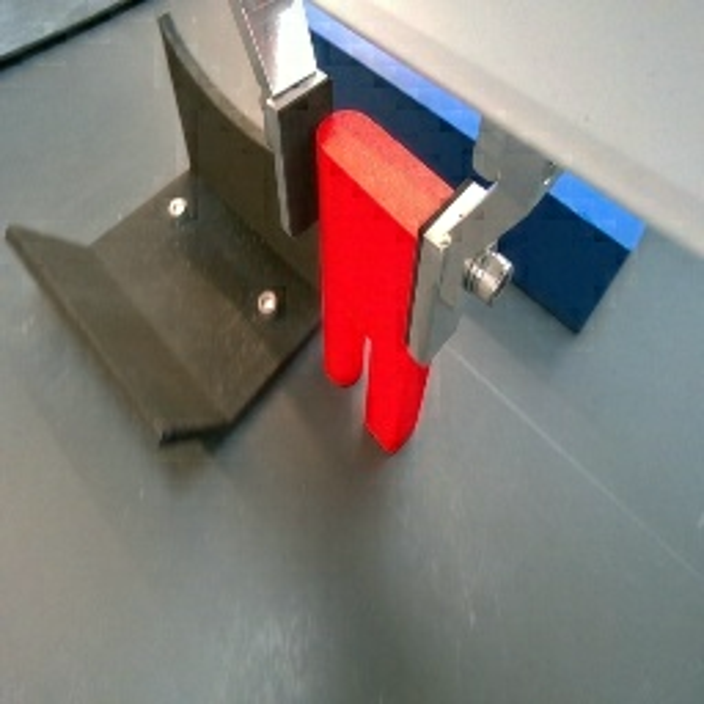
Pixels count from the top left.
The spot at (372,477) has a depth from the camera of 0.194 meters.
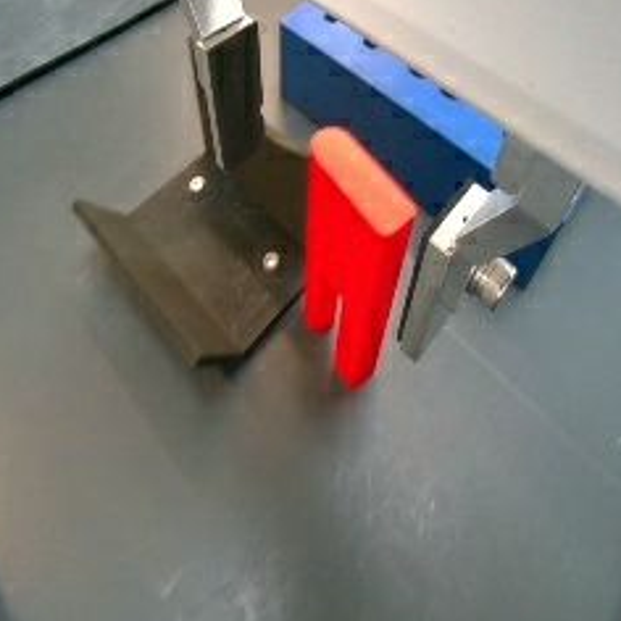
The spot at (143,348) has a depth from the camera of 0.245 meters.
